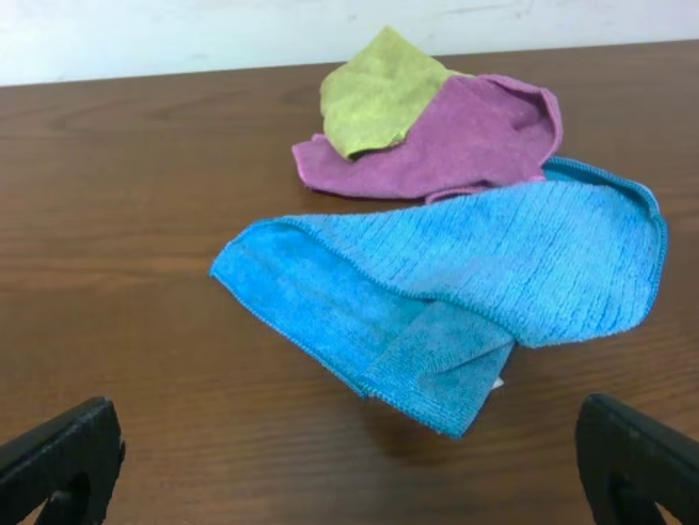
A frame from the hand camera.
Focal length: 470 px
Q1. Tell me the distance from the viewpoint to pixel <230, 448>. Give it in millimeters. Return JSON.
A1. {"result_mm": 234}

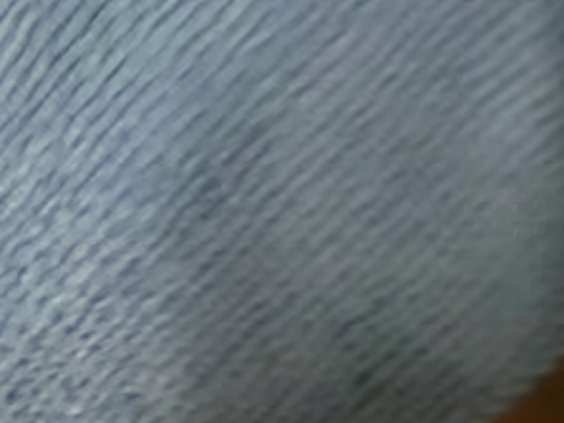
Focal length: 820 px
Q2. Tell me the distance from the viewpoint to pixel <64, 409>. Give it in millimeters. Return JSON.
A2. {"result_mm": 88}

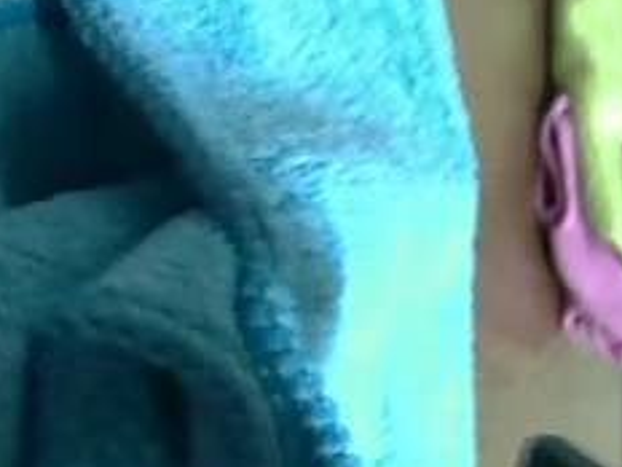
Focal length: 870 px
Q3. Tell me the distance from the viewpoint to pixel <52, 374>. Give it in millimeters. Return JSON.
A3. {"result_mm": 78}

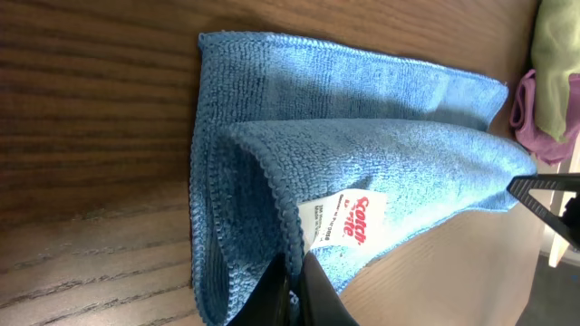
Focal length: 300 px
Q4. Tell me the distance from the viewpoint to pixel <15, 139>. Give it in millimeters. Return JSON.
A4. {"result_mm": 78}

